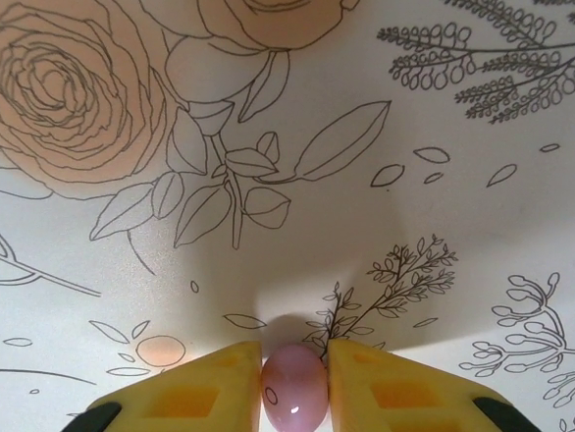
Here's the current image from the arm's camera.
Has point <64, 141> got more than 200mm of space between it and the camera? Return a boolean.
False
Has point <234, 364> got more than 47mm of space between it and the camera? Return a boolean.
True
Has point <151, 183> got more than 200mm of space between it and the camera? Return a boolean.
False
